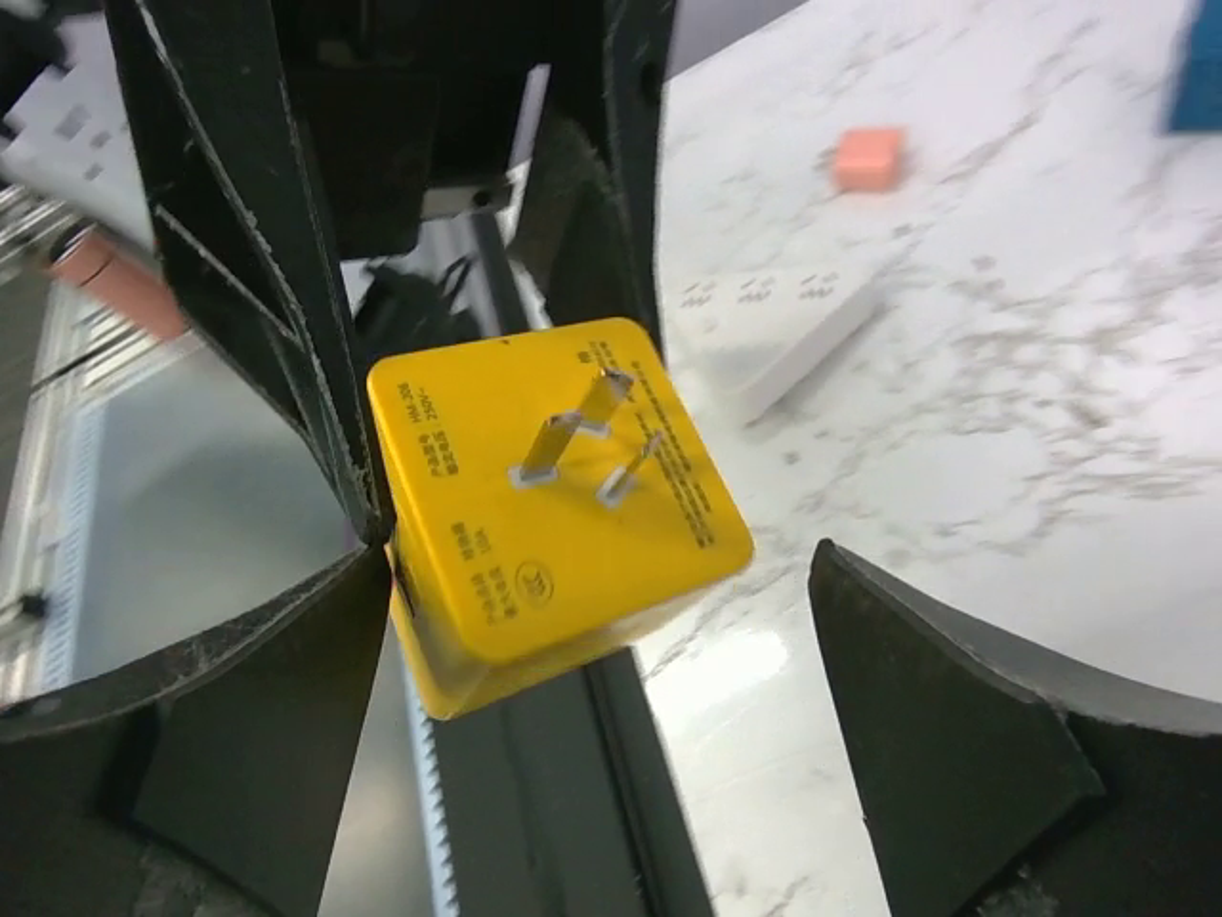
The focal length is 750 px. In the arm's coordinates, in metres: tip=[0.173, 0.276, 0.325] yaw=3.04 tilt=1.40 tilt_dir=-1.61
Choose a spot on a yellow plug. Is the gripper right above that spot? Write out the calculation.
Yellow plug: pixel (566, 507)
Where the gripper would land: (597, 564)
Error right in the image ≈ 0.003 m
Error up in the image ≈ 0.003 m
Image right, in the arm's axes = (cos(yaw), sin(yaw)) = (cos(3.04), sin(3.04)) = (-0.995, 0.101)
Image up, in the arm's axes = (-sin(yaw), cos(yaw)) = (-0.101, -0.995)
Move = error right * image right + error up * image up = 0.003 * (-0.995, 0.101) + 0.003 * (-0.101, -0.995) = (-0.003, -0.003) m
Target = tip + move = (0.173, 0.276) + (-0.003, -0.003) = (0.170, 0.273) m
Length of the move = sqrt((-0.003)^2 + (-0.003)^2) = 0.004 m
Lined up (within 0.02 m)? 0.004 < 0.02, so yes
